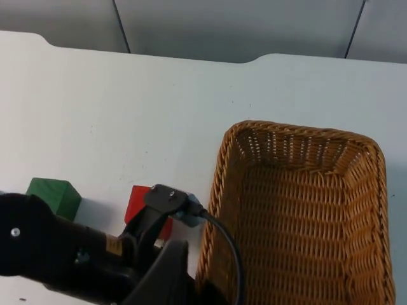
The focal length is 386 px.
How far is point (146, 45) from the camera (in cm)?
74.0
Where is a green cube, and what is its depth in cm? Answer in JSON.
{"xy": [53, 198], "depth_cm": 48.4}
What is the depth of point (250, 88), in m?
0.625
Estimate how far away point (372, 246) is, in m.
0.426
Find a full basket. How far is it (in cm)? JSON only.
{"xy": [299, 215], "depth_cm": 50.1}
